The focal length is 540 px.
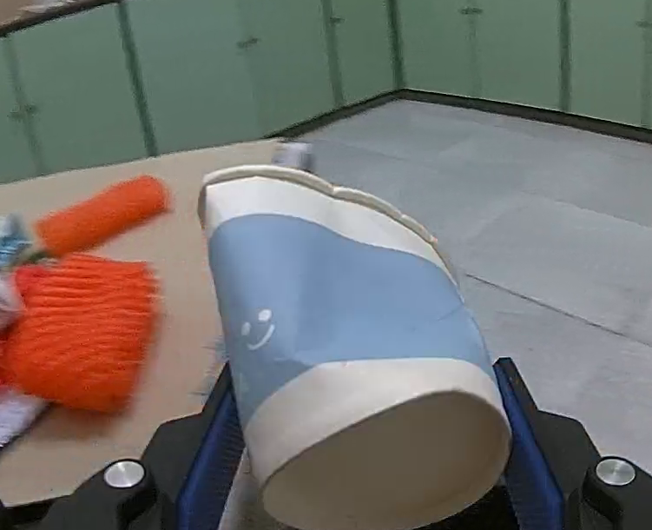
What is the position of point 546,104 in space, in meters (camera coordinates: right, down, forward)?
(0.917, -0.666, 2.026)

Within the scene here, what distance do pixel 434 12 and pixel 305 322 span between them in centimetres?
248.7

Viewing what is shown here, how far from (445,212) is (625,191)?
0.578 m

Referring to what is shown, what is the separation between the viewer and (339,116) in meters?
2.417

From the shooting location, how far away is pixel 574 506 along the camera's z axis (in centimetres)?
6.9

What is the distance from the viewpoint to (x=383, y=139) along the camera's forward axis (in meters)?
2.119

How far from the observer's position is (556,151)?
5.828ft

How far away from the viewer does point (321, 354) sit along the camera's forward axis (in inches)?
3.53

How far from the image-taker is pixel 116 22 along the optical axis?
5.289 ft

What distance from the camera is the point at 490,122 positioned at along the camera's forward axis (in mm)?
2157

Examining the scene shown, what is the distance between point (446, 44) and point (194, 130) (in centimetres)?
121.4

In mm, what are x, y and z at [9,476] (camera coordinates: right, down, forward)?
(-168, 112, 230)

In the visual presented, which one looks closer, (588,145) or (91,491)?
(91,491)

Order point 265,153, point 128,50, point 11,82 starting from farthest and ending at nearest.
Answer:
point 128,50, point 11,82, point 265,153

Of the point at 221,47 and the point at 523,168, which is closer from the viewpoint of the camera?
the point at 523,168

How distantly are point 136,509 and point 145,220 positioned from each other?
43.7cm

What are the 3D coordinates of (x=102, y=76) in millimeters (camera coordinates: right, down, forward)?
(-785, -635, 1658)

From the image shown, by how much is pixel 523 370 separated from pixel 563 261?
15.43 inches

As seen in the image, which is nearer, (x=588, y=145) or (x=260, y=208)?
(x=260, y=208)

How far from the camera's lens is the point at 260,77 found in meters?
2.072

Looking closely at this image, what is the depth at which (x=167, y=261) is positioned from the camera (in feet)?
1.319

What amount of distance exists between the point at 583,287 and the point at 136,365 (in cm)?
105.3

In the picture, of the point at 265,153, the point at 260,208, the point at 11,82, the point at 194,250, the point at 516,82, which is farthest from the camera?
the point at 516,82
